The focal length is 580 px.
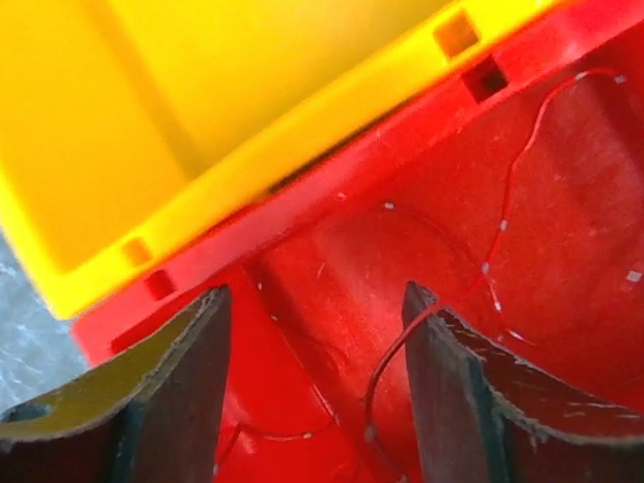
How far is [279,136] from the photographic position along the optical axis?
122mm

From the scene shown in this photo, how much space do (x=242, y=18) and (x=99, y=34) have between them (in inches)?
2.12

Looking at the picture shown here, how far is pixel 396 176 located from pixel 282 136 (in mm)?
78

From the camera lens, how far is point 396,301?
205 millimetres

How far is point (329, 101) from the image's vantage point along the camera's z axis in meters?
0.117

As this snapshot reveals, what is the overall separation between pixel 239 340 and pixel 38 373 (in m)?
0.138

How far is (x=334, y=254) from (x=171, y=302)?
78 millimetres

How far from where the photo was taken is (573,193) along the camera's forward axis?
177 mm

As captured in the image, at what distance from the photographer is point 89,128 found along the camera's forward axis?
0.597 feet

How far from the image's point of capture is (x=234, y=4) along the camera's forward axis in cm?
19.7

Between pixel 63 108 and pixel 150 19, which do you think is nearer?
pixel 63 108

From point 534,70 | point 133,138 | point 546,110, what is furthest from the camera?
point 133,138

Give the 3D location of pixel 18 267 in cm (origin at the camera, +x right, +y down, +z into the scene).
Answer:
(-13.8, 1.2, 26.2)

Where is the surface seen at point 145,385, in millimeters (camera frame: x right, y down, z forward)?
(-26, 21, 85)

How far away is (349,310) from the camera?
0.693ft

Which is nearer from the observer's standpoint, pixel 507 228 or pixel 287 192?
pixel 287 192

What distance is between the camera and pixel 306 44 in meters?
0.193
